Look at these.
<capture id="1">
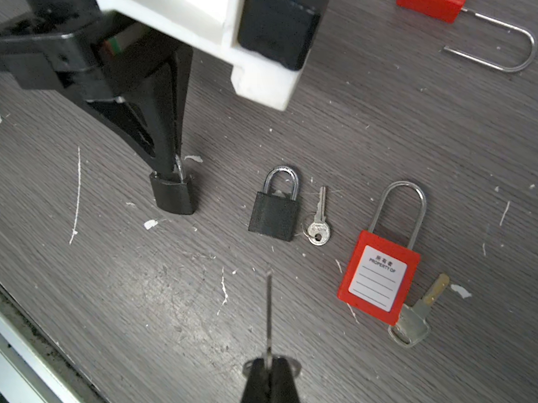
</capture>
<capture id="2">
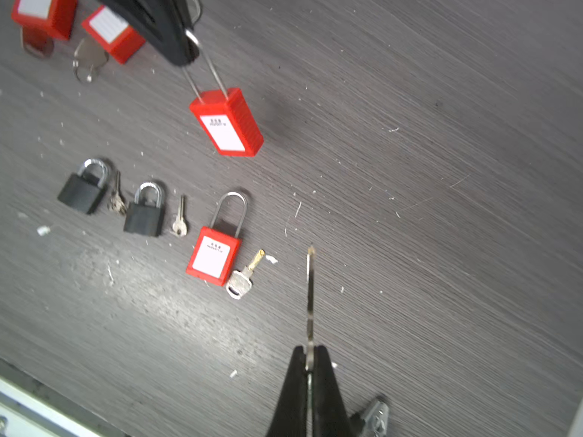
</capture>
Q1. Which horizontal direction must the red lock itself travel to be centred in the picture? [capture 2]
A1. right

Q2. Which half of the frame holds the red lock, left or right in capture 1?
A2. right

